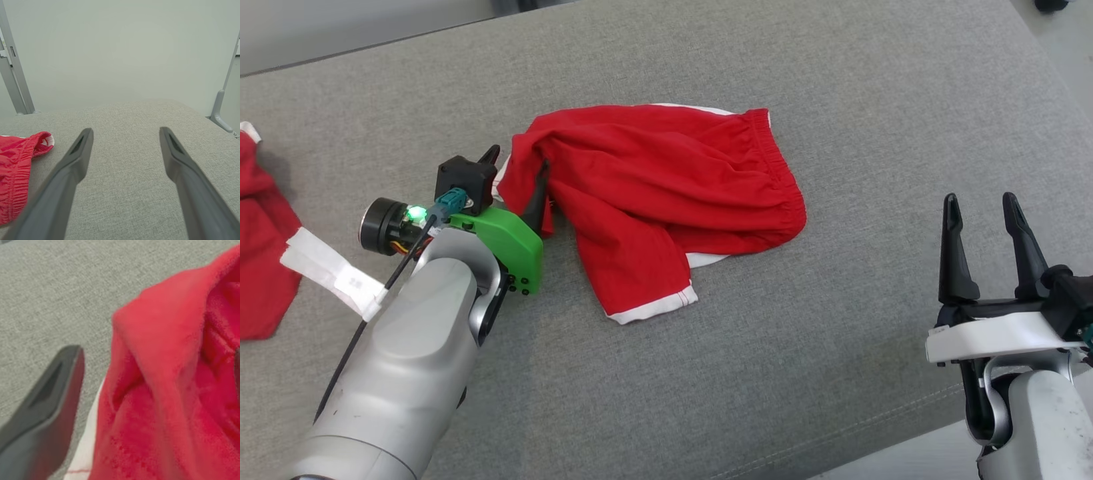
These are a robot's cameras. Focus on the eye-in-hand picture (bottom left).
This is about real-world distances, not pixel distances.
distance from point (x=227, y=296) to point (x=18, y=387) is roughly 98 millimetres
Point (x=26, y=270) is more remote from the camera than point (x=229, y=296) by 118 millimetres.
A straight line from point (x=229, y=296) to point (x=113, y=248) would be 132 millimetres long.
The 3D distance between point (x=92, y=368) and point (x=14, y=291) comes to 77 millimetres.
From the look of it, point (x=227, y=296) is 109 millimetres from the camera.
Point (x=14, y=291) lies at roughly 212 millimetres from the camera.
